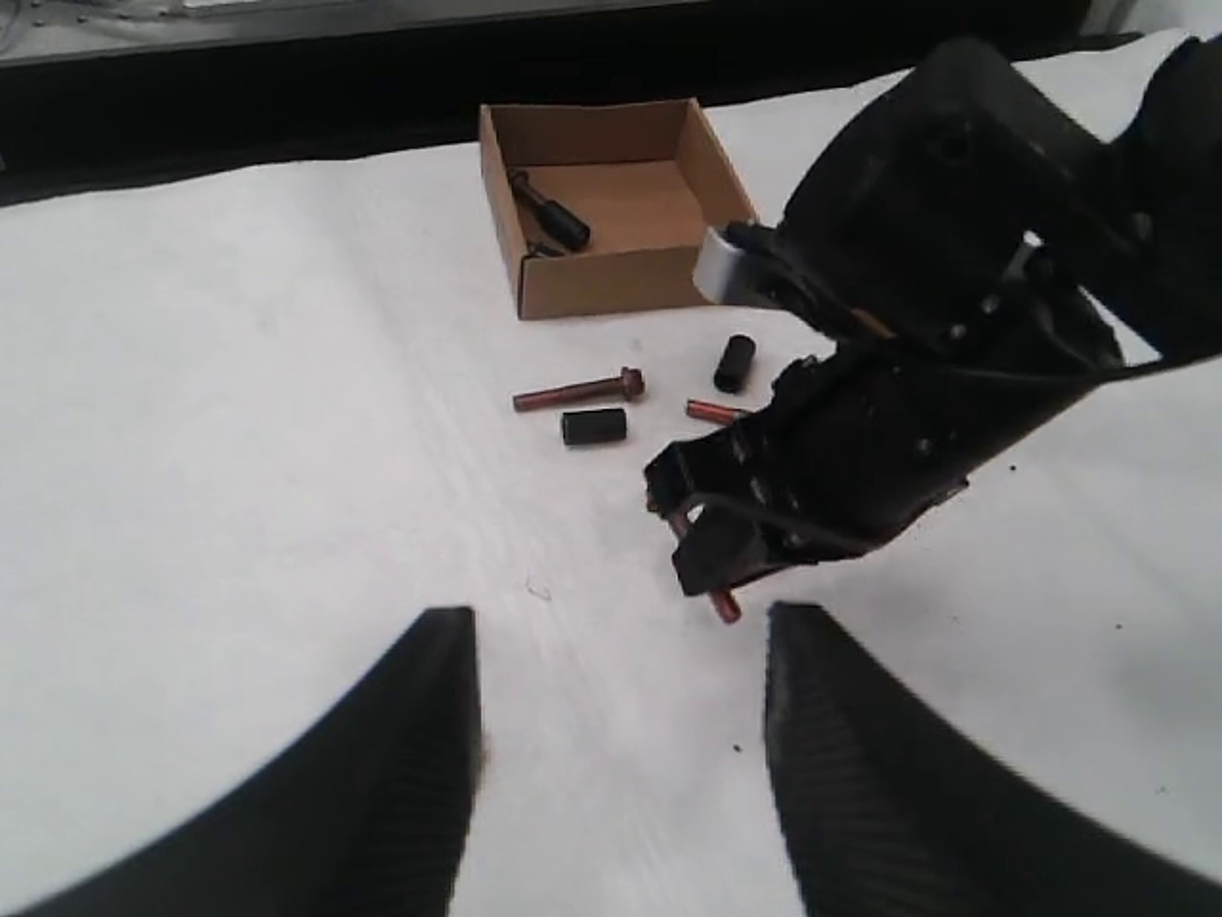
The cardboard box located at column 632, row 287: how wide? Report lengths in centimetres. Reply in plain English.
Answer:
About 15.9 cm, judging by the image.
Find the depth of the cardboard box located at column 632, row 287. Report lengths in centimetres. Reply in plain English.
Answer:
Looks like 55.7 cm.
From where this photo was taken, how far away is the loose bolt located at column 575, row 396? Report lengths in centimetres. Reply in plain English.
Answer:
The loose bolt located at column 575, row 396 sits about 51.5 cm away.
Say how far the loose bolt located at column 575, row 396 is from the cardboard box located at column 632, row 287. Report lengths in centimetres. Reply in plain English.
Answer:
~8.4 cm
